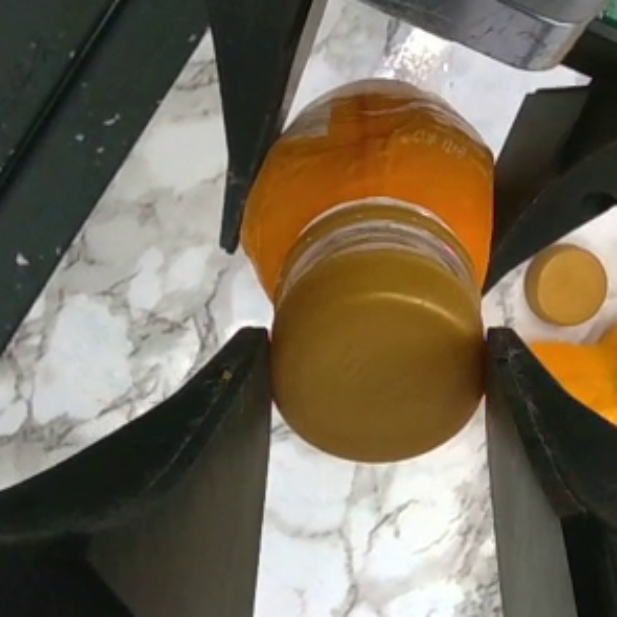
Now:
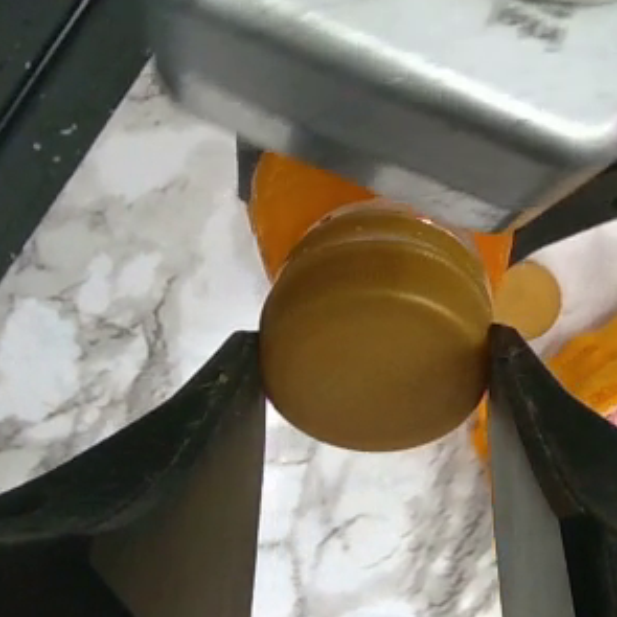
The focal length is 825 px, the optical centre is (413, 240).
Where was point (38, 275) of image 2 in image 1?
[88, 270]
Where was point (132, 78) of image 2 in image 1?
[179, 66]
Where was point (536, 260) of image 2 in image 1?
[578, 244]
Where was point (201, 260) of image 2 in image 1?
hidden
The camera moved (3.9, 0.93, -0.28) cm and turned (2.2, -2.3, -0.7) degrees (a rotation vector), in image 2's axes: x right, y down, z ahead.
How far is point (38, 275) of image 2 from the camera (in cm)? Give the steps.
In image 1: (88, 270)
Lens distortion: small
With the camera's turn undone = (88, 270) rotated by (-2.2, 2.3, 0.7) degrees = (125, 297)
Disparity in x = 125 - 38 = 87 px
Pixels from centre = 125 - 413 = -288 px
Depth = (focal length · move right - pixels from centre · move ahead) / disparity = (825 · 3.9 - (-288) · (-0.28)) / 87 = (3217.5 - 80.64) / 87 = 3136.86 / 87 = 36.1 cm
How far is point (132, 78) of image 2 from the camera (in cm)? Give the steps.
In image 1: (179, 66)
Lens distortion: small
With the camera's turn undone = (179, 66) rotated by (-2.2, 2.3, 0.7) degrees = (218, 98)
Disparity in x = 218 - 132 = 86 px
Pixels from centre = 218 - 413 = -195 px
Depth = (focal length · move right - pixels from centre · move ahead) / disparity = (825 · 3.9 - (-195) · (-0.28)) / 86 = (3217.5 - 54.6) / 86 = 3162.9 / 86 = 36.8 cm
